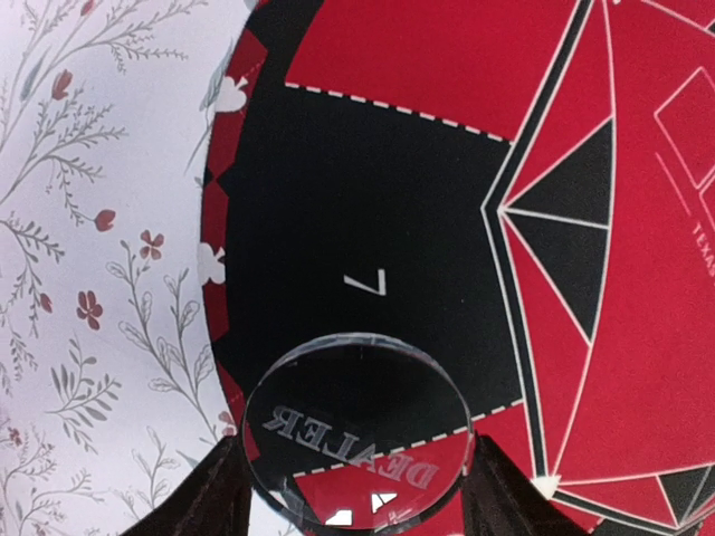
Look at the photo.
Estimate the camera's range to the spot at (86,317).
Approximately 135 millimeters
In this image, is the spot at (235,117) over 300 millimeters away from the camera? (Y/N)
N
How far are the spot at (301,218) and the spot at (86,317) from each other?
Approximately 106 millimeters
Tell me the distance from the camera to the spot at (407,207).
Approximately 118 millimeters
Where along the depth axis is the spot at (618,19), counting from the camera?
Approximately 103 millimeters
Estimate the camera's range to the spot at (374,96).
Approximately 115 millimeters
